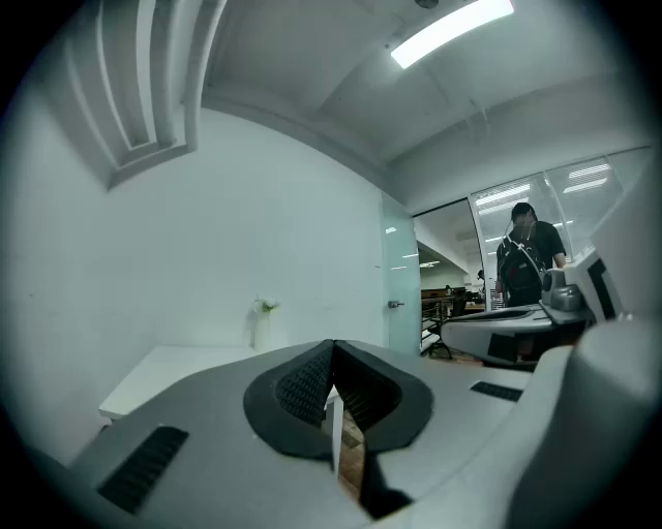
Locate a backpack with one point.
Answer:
(528, 258)

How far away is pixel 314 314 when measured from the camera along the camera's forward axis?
3.684 feet

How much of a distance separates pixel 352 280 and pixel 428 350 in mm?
2429

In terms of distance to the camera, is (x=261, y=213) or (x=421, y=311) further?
(x=421, y=311)

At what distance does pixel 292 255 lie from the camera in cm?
109.4

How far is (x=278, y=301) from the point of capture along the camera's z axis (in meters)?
0.984

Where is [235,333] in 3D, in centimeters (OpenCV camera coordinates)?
(-57.2, 40.5, 78.9)

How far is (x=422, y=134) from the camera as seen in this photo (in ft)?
5.814

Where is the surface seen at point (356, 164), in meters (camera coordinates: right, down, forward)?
(0.344, -1.454, 2.031)

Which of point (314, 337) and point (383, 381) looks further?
point (314, 337)

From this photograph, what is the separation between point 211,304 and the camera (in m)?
0.743

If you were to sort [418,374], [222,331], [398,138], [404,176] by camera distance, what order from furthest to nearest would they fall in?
[404,176]
[398,138]
[222,331]
[418,374]

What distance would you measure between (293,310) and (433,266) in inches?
148.12

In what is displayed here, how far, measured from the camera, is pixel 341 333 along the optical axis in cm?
123.6

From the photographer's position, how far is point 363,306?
1.430m

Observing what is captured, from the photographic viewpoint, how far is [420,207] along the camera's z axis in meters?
2.268

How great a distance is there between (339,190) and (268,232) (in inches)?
35.01

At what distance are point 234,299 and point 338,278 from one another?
802 mm
